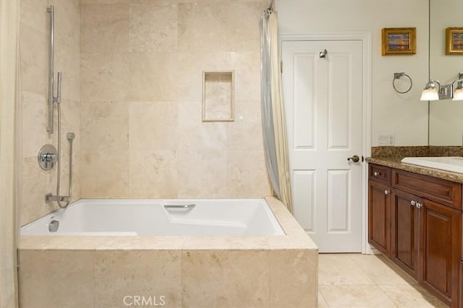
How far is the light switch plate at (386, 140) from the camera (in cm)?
243.9
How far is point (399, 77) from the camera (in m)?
2.422
